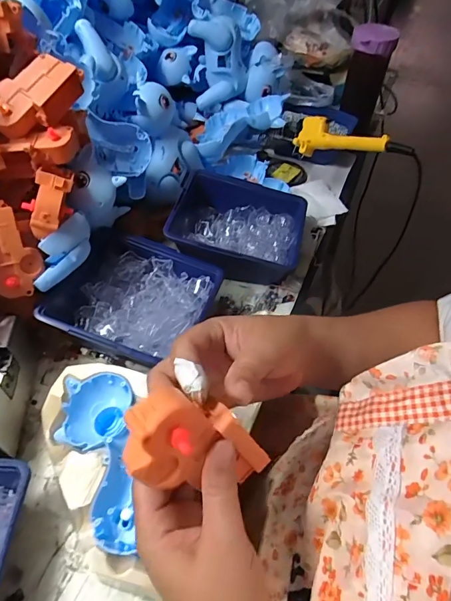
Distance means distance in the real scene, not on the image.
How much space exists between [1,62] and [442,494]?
0.536 m

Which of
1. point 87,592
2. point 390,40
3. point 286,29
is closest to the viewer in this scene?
point 87,592

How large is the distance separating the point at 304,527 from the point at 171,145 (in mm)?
493

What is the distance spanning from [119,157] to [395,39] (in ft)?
1.512

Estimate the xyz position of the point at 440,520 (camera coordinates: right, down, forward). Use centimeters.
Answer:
(10.5, 10.8, 19.6)

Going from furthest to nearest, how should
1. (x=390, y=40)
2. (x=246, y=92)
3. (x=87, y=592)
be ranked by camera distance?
(x=246, y=92) > (x=390, y=40) > (x=87, y=592)

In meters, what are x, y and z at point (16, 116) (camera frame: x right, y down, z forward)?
(-0.202, -0.178, 0.389)

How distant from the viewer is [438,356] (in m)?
0.246

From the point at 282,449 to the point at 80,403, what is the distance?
26.6 cm

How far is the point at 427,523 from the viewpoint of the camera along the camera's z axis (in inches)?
7.87

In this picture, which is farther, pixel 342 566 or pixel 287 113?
pixel 287 113

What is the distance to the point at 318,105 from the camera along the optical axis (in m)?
0.709

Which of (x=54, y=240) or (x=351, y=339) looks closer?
(x=351, y=339)

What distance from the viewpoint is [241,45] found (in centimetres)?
66.1

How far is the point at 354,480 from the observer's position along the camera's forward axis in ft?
0.813

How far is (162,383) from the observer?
0.903 feet

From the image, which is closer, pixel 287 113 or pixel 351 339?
pixel 351 339

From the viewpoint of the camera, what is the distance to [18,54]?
431 millimetres

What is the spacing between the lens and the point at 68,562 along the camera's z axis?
338 mm

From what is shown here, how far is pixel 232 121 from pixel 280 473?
53.0cm

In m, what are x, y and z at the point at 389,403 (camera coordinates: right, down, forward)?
(0.106, 0.066, 0.259)

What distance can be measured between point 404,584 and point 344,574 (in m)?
0.040

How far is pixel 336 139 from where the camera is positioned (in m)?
0.536
